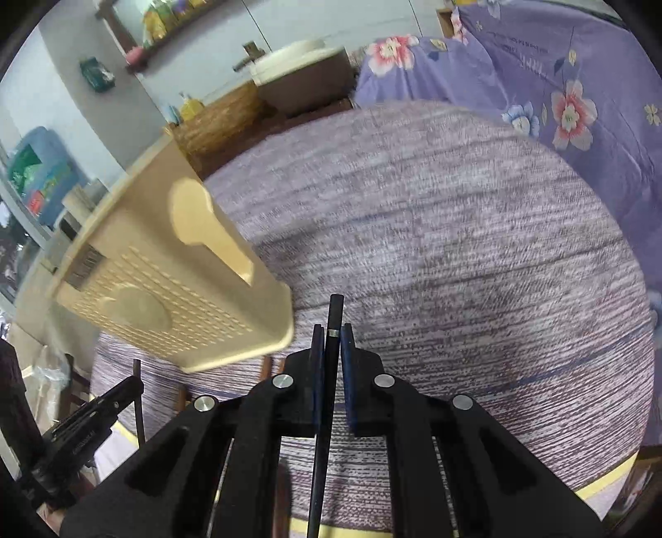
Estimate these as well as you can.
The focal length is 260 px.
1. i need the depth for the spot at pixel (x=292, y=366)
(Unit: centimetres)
about 8.5cm
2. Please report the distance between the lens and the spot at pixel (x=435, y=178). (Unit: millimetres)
about 226mm
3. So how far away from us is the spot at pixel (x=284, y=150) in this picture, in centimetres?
about 42.0cm
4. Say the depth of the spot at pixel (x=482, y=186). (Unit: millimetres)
about 196mm
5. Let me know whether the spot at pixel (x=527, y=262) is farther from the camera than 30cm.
no
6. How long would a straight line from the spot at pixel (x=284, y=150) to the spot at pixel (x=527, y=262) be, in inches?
about 16.3in
